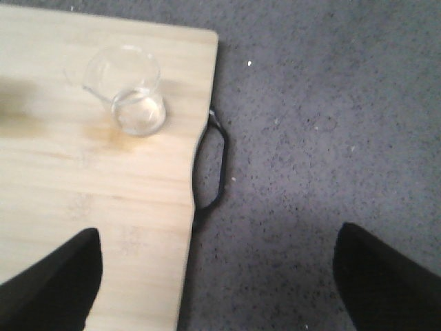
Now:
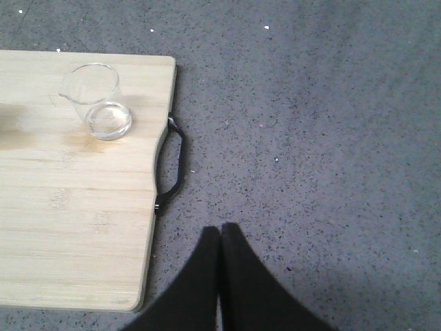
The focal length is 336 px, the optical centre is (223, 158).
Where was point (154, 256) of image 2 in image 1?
[188, 280]
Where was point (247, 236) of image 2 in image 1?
[295, 266]
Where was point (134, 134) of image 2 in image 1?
[168, 130]
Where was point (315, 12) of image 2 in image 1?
out of view
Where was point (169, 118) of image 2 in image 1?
[210, 113]
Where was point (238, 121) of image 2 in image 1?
[289, 120]
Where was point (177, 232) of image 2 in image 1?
[215, 253]
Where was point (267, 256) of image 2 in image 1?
[317, 292]
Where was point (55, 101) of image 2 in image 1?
[74, 79]
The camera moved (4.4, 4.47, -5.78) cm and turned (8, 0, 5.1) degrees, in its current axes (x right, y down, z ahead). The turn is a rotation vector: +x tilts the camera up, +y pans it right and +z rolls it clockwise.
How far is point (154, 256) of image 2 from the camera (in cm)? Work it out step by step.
In image 1: (188, 280)
Lens distortion: small
Corrected for the turn = (188, 280) rotated by (-8, 0, -5.1) degrees = (200, 339)
Shift in y = 339 - 256 = 83 px
Pixels from centre = 339 - 158 = 181 px
Depth = (focal length × move down - pixels from centre × move ahead) / shift = (336 × 4.47 - 181 × (-5.78)) / 83 = (1501.92 - (-1046.18)) / 83 = 2548.1 / 83 = 30.7 cm
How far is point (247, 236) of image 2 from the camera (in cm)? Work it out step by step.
In image 1: (295, 266)
Lens distortion: small
Corrected for the turn = (295, 266) rotated by (-8, 0, -5.1) degrees = (311, 313)
Shift in y = 313 - 236 = 77 px
Pixels from centre = 313 - 158 = 155 px
Depth = (focal length × move down - pixels from centre × move ahead) / shift = (336 × 4.47 - 155 × (-5.78)) / 77 = (1501.92 - (-895.9)) / 77 = 2397.82 / 77 = 31.1 cm
